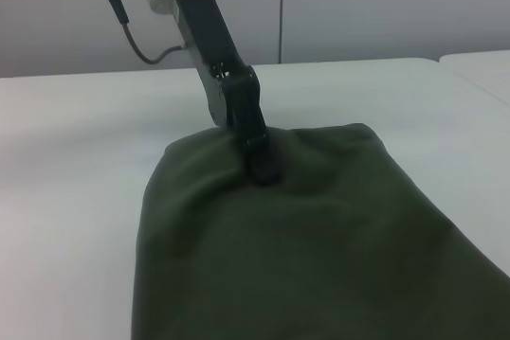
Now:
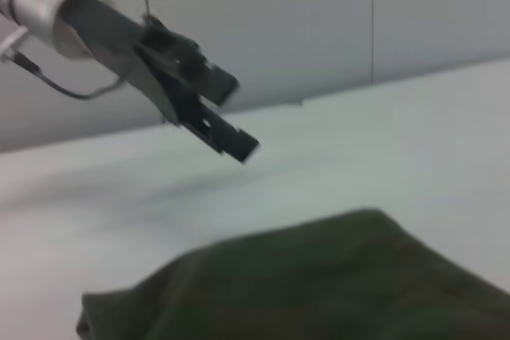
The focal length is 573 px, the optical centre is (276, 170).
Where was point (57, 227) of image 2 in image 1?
[136, 180]
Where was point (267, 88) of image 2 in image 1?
[403, 33]
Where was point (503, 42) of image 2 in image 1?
out of view
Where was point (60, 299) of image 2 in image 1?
[113, 279]
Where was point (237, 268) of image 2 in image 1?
[308, 291]
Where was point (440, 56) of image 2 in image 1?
out of view
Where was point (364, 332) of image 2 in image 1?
out of view
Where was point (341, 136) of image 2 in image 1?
[477, 115]
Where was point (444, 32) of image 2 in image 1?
out of view
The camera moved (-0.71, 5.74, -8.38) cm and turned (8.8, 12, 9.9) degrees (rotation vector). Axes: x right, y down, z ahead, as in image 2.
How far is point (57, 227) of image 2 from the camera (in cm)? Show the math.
Match in image 1: (136, 180)
Lens distortion: small
Without the rotation = (136, 180) rotated by (-8.8, -12, -9.9) degrees = (9, 311)
Shift in y = 311 - 227 = 84 px
Pixels from centre = 311 - 170 = 141 px
Depth = (focal length · move down - pixels from centre · move ahead) / shift = (573 · 5.74 - 141 · (-8.38)) / 84 = (3289.02 - (-1181.58)) / 84 = 4470.6 / 84 = 53.2 cm
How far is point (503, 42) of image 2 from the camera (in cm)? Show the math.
Match in image 1: out of view, so can't triangulate
Depth ≈ 114.8 cm
